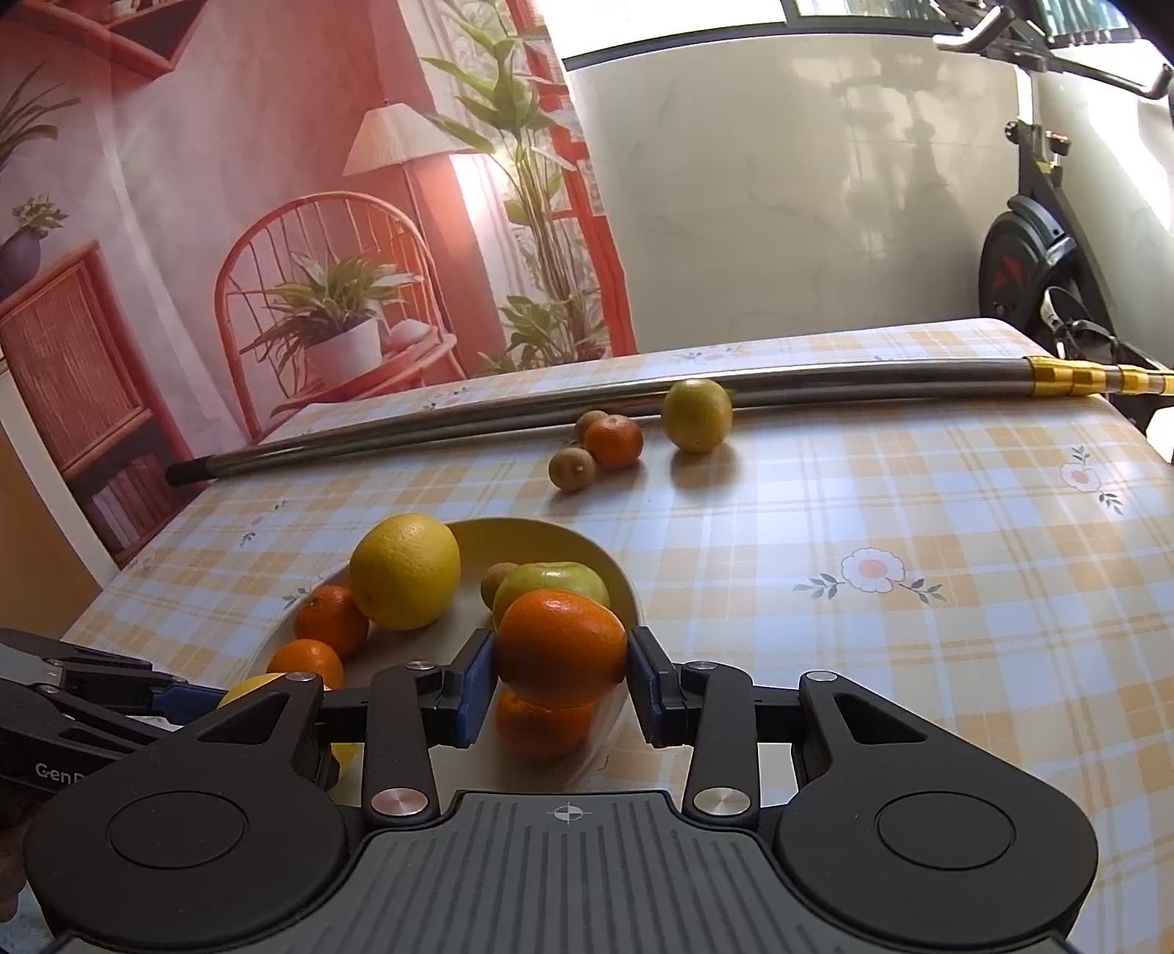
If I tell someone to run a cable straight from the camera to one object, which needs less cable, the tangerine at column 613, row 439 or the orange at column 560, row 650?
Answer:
the orange
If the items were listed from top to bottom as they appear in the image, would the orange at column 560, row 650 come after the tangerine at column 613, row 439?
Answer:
yes
